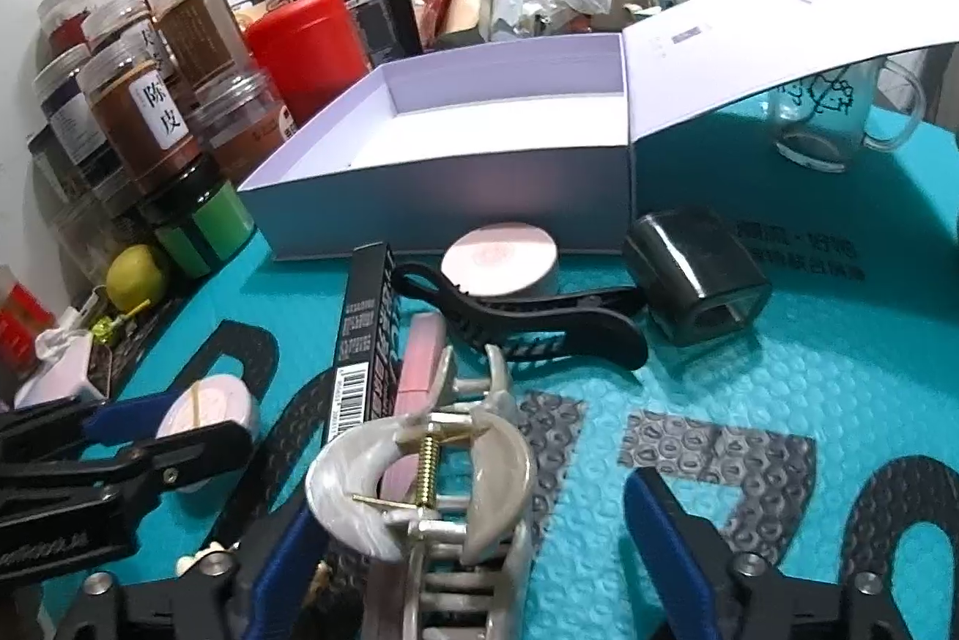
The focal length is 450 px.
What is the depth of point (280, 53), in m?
0.288
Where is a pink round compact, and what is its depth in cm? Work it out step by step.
Position in the image: (499, 262)
Endpoints: (441, 262), (557, 259)
Span in the image = √((557 − 441)² + (262 − 259)²) = 116 px
True span ≈ 5.1 cm
Distance from the camera = focal length × true span ÷ span in the image = 450 × 5.1 ÷ 116 = 19.8 cm
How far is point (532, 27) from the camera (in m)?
0.373
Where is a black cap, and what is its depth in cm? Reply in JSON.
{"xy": [700, 281], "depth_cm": 14.0}
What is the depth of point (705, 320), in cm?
15.4
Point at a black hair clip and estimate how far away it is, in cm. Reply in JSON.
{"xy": [535, 317], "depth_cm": 15.9}
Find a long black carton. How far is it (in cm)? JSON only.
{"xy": [371, 347], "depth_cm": 16.5}
